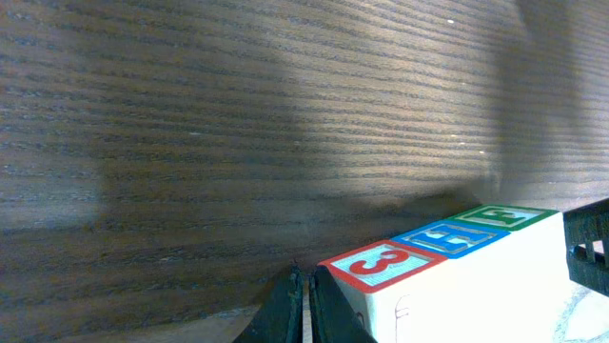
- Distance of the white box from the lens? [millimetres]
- 97 millimetres
